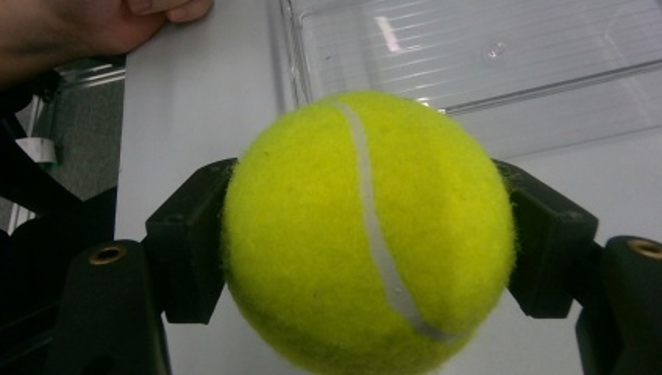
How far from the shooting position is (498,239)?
0.070m

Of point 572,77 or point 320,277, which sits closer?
point 320,277

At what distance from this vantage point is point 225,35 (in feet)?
0.869

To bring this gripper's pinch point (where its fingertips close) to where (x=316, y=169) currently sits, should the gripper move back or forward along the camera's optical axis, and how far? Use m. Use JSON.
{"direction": "back", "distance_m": 0.044}

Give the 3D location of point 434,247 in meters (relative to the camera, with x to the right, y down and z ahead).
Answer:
(0.020, 0.011, 0.064)

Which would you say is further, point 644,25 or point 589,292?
point 644,25

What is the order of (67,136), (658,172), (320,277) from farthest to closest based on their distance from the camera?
(67,136) → (658,172) → (320,277)

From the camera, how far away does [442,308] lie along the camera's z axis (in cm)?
6.5

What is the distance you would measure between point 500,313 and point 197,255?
16.2 cm

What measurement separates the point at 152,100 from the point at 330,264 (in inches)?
9.56

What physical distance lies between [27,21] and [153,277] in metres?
0.254

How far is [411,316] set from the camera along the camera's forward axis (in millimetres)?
65

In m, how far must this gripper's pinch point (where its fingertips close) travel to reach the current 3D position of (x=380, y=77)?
0.148

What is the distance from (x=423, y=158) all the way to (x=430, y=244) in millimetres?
17

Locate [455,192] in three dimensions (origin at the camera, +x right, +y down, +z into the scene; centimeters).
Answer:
(2.5, 0.1, 6.8)

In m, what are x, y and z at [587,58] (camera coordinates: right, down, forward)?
(0.168, -0.084, 0.219)

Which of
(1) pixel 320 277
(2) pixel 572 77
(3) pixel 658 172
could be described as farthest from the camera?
(2) pixel 572 77

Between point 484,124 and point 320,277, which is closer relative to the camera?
point 320,277

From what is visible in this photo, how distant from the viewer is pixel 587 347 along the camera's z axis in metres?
0.067

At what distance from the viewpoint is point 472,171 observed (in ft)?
0.233

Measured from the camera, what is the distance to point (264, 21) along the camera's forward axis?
0.265 metres

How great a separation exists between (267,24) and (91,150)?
1.069 meters

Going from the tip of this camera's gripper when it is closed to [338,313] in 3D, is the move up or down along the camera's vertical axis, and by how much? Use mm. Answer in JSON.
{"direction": "down", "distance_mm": 18}

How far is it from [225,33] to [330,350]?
264 mm

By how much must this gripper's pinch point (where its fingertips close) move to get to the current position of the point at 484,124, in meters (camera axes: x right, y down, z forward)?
(0.088, -0.046, 0.099)

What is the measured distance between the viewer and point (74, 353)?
4.8 cm

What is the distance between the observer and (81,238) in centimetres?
33.0
